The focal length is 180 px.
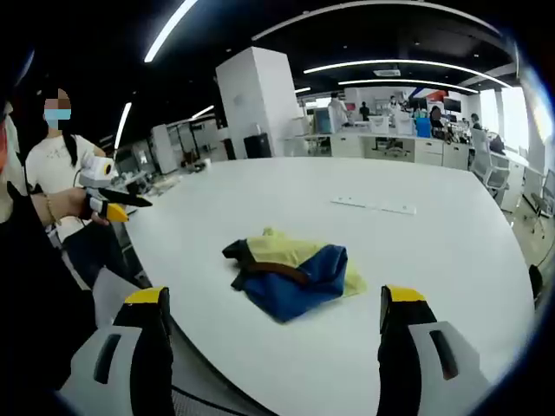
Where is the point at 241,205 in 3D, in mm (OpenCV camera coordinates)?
(-130, -13, 739)

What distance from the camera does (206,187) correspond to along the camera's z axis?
1094mm

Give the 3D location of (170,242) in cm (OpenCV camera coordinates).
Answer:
(-37.1, 12.0, 58.2)

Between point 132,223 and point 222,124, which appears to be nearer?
point 132,223

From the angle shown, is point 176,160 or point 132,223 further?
point 176,160

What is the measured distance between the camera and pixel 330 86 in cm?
508.6

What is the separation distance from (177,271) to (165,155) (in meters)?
6.781

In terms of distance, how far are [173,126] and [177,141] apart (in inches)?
25.07

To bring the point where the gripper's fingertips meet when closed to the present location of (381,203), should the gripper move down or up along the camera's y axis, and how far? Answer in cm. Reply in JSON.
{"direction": "up", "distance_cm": 7.5}

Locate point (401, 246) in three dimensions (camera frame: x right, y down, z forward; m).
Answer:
(0.300, 0.088, 0.347)

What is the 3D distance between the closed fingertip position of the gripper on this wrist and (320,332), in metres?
0.188

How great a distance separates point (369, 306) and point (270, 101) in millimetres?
3151

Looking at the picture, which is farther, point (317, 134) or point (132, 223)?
point (317, 134)

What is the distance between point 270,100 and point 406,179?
273.2 centimetres

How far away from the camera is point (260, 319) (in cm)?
28.2

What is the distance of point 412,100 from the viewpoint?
132.64 inches

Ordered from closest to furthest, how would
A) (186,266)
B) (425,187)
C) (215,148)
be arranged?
1. (186,266)
2. (425,187)
3. (215,148)

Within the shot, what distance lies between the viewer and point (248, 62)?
2.373m

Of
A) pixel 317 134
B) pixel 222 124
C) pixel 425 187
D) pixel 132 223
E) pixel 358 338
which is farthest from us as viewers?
pixel 222 124

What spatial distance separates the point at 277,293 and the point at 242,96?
10.945 feet

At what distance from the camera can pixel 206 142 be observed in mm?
5878

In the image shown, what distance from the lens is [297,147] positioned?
3367 millimetres

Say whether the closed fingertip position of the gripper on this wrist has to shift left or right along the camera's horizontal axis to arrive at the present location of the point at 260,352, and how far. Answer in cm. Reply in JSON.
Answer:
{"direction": "left", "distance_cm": 3.1}

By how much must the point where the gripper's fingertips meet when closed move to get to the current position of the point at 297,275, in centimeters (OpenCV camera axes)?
(3.3, 6.6, 19.3)

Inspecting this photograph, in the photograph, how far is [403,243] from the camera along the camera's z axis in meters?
0.352

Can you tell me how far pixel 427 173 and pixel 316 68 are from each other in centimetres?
494.2

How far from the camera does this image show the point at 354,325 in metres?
0.229
